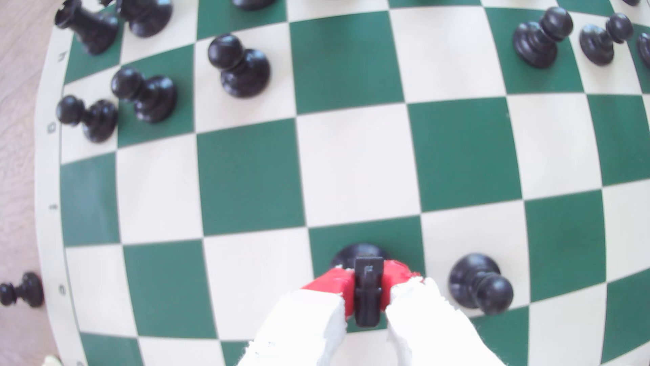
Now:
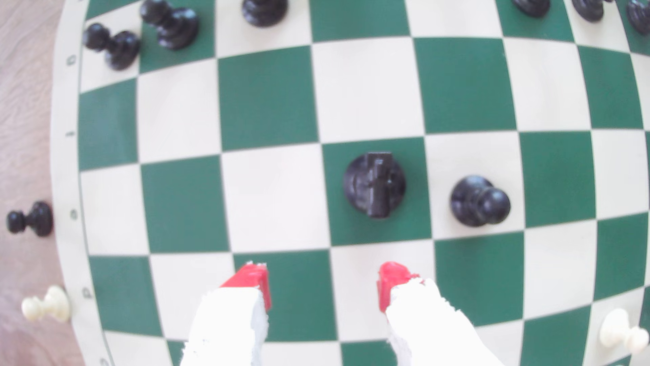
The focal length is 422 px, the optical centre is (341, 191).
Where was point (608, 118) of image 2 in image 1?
[620, 172]
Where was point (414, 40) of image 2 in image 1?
[409, 106]
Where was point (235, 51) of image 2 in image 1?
[216, 125]
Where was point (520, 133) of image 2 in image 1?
[526, 202]
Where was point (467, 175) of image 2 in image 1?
[467, 253]
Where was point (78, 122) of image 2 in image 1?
[60, 194]
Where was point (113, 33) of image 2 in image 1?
[88, 104]
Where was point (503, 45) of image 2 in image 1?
[507, 105]
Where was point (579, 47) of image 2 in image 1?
[589, 96]
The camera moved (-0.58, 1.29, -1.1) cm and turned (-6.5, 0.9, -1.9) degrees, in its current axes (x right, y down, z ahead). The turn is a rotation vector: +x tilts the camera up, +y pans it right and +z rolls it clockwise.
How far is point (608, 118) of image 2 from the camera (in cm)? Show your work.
In image 1: (620, 172)
Lens distortion: too large to triangulate
Depth: about 14.1 cm
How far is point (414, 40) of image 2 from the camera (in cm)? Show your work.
In image 1: (409, 106)
Lens distortion: too large to triangulate
Depth: about 14.4 cm
